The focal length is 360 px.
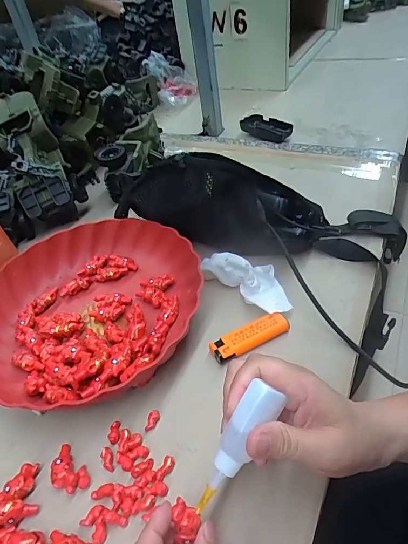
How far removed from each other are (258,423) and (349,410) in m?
0.063

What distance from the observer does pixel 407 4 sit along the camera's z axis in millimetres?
1414

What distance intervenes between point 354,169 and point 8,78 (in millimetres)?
576

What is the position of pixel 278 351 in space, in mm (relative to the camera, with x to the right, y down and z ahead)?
(73, 77, 354)

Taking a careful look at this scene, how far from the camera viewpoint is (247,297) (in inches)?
15.34

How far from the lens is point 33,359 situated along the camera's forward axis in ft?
1.204

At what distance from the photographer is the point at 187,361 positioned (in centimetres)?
35.0

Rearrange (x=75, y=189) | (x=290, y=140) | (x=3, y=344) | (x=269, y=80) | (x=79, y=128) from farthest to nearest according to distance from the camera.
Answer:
1. (x=269, y=80)
2. (x=290, y=140)
3. (x=79, y=128)
4. (x=75, y=189)
5. (x=3, y=344)

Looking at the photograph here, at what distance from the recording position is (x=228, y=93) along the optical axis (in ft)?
3.330

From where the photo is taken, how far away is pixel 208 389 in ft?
1.077

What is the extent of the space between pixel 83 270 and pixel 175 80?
754 millimetres

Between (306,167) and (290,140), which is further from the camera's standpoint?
(290,140)

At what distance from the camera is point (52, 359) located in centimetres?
34.9

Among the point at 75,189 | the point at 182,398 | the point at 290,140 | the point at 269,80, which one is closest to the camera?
the point at 182,398

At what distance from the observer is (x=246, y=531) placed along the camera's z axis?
25.4 centimetres

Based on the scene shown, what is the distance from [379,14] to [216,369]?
170.3cm

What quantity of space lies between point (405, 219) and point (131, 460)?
1.549m

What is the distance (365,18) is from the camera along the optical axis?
1.422 meters

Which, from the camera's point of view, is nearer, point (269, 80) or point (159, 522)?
point (159, 522)

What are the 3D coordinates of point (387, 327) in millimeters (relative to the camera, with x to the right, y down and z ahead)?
(222, 68, 438)

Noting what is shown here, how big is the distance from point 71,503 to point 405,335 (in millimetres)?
1224

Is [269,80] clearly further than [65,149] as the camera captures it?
Yes

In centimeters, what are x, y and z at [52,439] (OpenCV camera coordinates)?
(-13.2, 14.5, 31.3)
